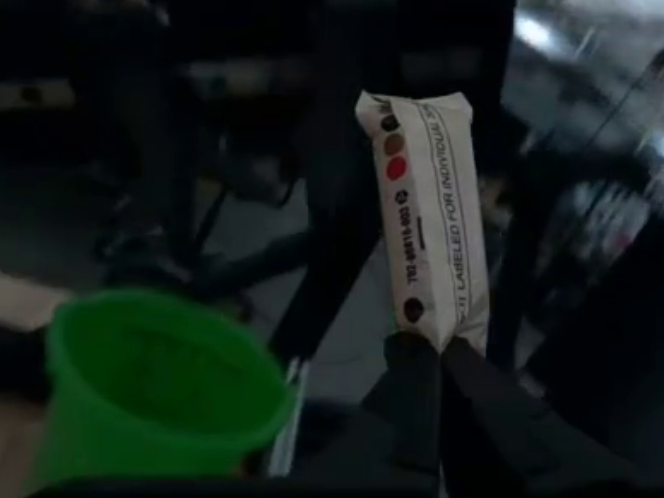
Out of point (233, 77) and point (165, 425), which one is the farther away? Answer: Point (165, 425).
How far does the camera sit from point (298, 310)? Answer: 512 mm.
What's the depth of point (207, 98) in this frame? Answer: 207 mm.
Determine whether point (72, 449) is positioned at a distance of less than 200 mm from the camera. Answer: No.
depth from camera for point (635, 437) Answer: 1665 mm.
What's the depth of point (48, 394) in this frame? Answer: 491 mm.
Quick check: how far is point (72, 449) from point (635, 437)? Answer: 1804 mm.
